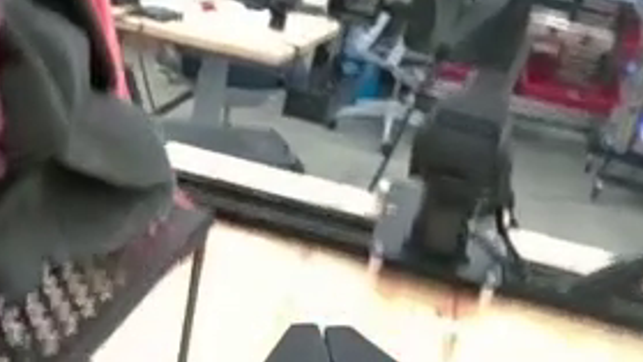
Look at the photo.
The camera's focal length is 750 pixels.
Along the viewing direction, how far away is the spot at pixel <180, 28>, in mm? About 2085 millimeters.
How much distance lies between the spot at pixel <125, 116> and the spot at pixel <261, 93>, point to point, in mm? Approximately 2138 millimeters.
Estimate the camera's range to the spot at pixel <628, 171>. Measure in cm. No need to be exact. That's 440 centimeters.
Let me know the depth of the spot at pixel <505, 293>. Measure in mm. Estimated at 727 millimeters.
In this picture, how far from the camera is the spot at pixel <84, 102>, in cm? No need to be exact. Estimated at 36 centimeters.
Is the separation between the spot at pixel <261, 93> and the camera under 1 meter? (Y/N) N
